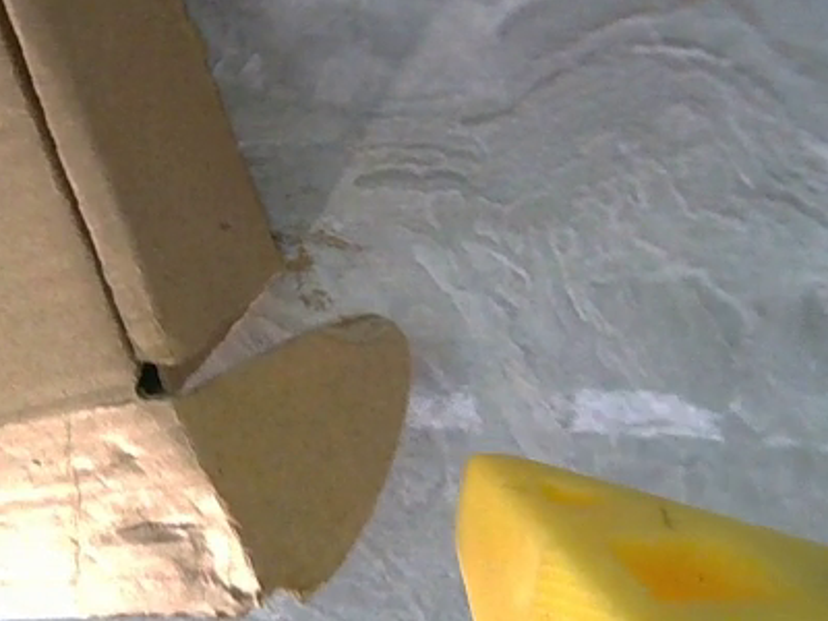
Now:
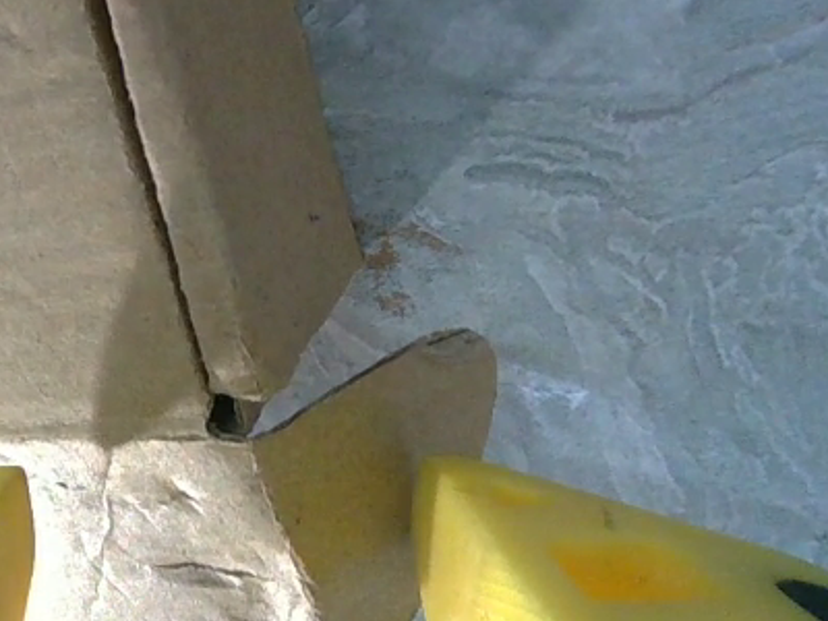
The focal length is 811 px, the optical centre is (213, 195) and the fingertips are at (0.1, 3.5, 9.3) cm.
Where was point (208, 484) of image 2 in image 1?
[145, 442]
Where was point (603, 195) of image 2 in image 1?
[463, 188]
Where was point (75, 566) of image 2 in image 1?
[57, 540]
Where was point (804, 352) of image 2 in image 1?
[641, 301]
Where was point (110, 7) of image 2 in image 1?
[30, 69]
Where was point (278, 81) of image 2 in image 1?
[187, 119]
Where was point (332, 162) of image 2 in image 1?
[247, 185]
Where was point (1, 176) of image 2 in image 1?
out of view
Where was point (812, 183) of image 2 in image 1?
[619, 158]
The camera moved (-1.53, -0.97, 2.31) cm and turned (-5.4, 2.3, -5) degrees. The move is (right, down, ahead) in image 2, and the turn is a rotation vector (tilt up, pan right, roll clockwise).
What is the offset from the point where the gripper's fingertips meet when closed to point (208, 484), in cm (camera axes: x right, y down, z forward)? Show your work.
Same point in image 1: (145, 442)
Lens distortion: small
Corrected for the turn = (145, 442) rotated by (5.4, -2.3, 5) degrees = (96, 354)
Parallax in y = 354 - 484 = -130 px
Pixels from centre = 354 - 195 = 159 px
Depth = (focal length * move down - pixels from centre * move ahead) / parallax = (811 * (-0.97) - 159 * 2.31) / (-130) = (-786.67 - 367.29) / (-130) = -1153.96 / (-130) = 8.9 cm
Right of the camera = (x - centre x) * depth / focal length = (208 - 213) * 8.9 / 811 = -0.1 cm
Down from the camera = (y - centre y) * depth / focal length = (484 - 195) * 8.9 / 811 = 3.2 cm
Offset = (right, down, depth) - fingertips = (-0.1, 3.2, 8.9) - (0.1, 3.5, 9.3) = (-0.2, -0.3, -0.4) cm
Between the fingers? yes
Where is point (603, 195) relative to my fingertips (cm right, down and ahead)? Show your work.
Same point in image 1: (463, 188)
Lens distortion: small
Corrected for the turn = (463, 188) rotated by (5.4, -2.3, 5) degrees = (432, 132)
Parallax in x = 432 - 603 = -171 px
Pixels from centre = 432 - 213 = 219 px
Depth = (focal length * move right - pixels from centre * move ahead) / parallax = (811 * (-1.53) - 219 * 2.31) / (-171) = (-1240.83 - 505.89) / (-171) = -1746.72 / (-171) = 10.2 cm
Right of the camera = (x - centre x) * depth / focal length = (603 - 213) * 10.2 / 811 = 4.9 cm
Down from the camera = (y - centre y) * depth / focal length = (195 - 195) * 10.2 / 811 = 0.0 cm
Offset = (right, down, depth) - fingertips = (4.9, 0.0, 10.2) - (0.1, 3.5, 9.3) = (4.8, -3.5, 0.9) cm
Between the fingers? no
